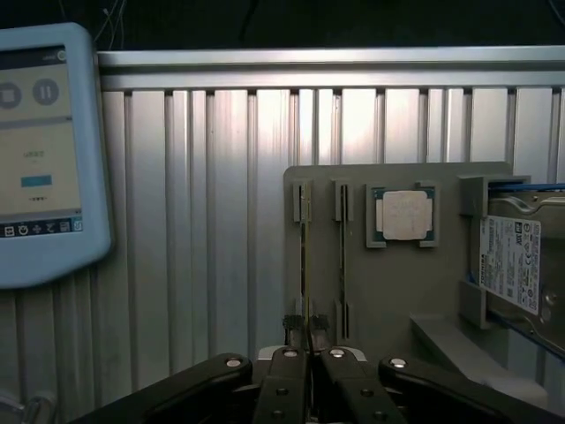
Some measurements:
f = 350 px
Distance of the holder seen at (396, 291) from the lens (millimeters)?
Looks like 323 mm.
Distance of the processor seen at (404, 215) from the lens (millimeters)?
Looks like 306 mm.
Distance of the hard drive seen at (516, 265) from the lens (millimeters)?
Looks like 245 mm.
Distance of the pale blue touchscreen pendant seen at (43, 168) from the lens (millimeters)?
Looks like 309 mm.
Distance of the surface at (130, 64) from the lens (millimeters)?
Looks like 329 mm.
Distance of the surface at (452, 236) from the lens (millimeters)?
Looks like 318 mm.
